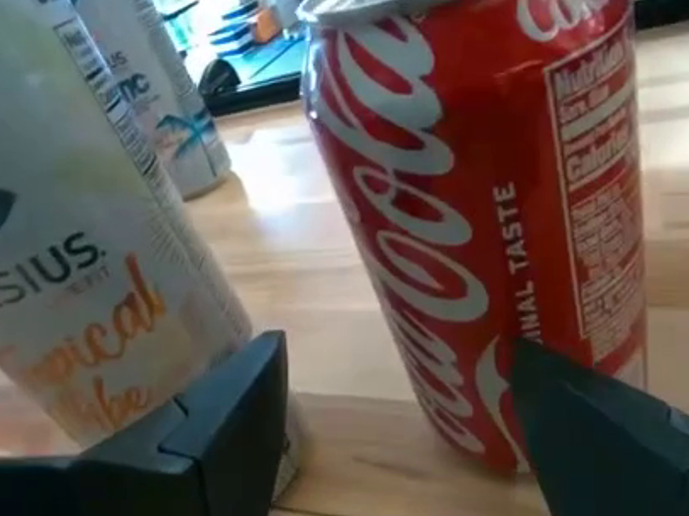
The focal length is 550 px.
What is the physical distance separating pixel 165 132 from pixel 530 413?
0.33m

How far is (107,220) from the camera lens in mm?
114

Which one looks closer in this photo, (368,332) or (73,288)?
(73,288)

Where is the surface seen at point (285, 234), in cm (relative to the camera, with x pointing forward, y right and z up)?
(30.4, -3.2, 1.3)

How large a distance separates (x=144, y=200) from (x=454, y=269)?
0.227 ft

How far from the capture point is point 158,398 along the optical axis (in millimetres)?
133

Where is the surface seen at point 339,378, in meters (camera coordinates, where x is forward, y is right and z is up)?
(0.201, -0.002, -0.044)

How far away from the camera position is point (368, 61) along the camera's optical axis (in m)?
0.09

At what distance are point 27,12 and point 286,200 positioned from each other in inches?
9.34

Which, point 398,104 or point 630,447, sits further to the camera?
point 398,104

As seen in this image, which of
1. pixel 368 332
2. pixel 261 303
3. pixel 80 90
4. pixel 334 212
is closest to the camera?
pixel 80 90

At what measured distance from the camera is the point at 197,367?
0.14m

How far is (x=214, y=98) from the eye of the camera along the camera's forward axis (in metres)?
0.54

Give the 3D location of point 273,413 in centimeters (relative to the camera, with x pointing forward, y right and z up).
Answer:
(8.9, -1.1, -2.5)

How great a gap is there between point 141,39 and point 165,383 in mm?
271

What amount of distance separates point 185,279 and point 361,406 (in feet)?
0.27

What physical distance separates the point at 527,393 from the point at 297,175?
0.28m

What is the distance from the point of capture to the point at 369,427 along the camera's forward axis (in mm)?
178

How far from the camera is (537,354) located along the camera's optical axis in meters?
0.10

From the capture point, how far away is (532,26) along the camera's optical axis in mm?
83

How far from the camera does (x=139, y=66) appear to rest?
0.34m

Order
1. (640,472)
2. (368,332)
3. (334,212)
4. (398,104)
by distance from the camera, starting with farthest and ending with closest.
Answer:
(334,212)
(368,332)
(398,104)
(640,472)

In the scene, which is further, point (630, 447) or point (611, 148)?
point (611, 148)
